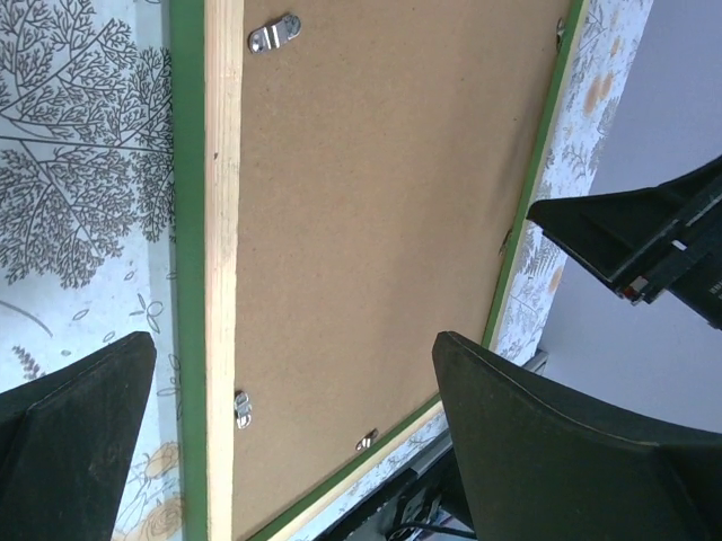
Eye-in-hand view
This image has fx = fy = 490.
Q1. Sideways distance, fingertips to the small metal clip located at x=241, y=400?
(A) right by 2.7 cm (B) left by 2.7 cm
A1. B

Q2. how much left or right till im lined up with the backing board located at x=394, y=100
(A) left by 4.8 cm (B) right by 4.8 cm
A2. B

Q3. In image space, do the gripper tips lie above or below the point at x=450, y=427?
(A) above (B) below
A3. A

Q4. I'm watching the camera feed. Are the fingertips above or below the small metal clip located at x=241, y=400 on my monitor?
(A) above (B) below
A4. A

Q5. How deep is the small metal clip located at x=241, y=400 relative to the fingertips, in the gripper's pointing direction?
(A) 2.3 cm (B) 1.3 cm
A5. A

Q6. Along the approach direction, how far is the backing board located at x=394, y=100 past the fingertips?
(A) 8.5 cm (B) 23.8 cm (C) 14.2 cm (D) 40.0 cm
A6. C

